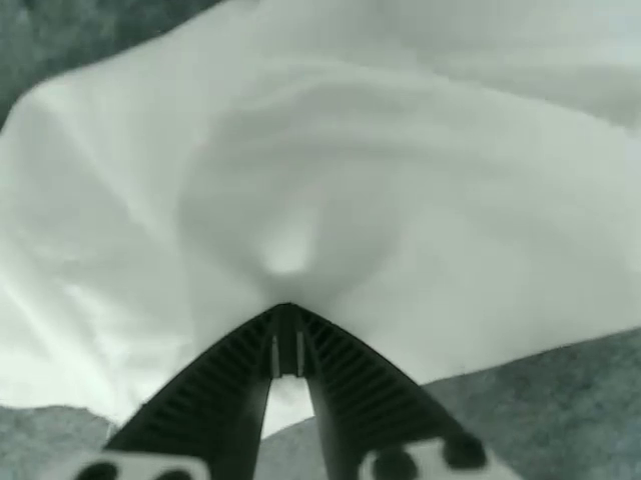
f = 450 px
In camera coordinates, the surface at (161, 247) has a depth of 11.7 centimeters.
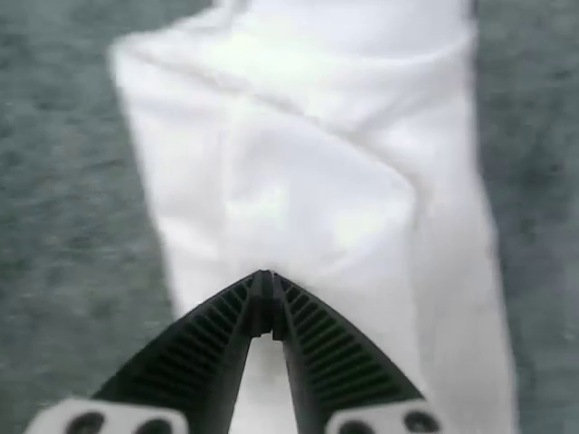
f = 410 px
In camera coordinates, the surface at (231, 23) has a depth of 11.8 centimeters.
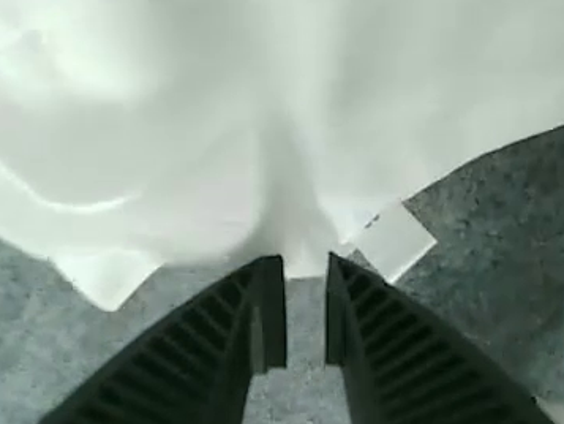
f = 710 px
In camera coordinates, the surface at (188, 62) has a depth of 14.8 centimeters.
